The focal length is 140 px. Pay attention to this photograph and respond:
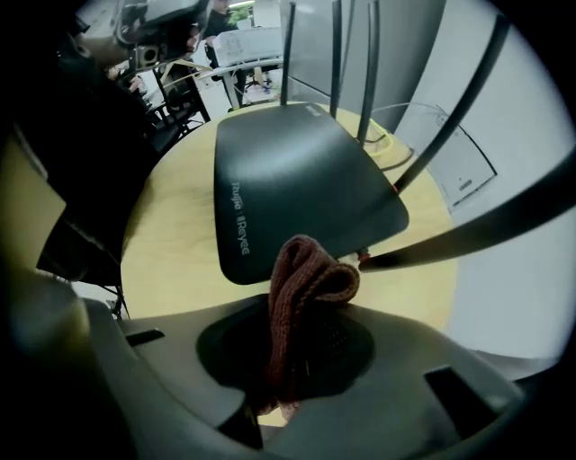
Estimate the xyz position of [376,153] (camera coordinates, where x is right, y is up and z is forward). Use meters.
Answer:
(0.154, 0.128, 0.194)

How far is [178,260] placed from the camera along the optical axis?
5.86 inches

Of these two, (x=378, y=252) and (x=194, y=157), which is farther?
(x=194, y=157)

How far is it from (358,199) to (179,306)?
9.45 inches

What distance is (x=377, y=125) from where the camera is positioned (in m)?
0.22

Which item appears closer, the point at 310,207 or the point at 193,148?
the point at 310,207

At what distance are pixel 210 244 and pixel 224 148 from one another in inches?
4.80

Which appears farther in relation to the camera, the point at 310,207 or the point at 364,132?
the point at 364,132

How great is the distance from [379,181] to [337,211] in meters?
0.06

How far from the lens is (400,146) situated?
0.21 metres

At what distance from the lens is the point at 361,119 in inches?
5.23

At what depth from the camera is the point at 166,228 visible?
164 mm

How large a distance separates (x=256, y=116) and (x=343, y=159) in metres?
0.15

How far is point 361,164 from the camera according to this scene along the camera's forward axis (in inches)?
5.11

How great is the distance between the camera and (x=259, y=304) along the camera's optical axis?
3.15 inches

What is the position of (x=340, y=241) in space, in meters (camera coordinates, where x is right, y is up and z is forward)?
(0.042, -0.012, 0.103)

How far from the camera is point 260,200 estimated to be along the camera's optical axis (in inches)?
4.61
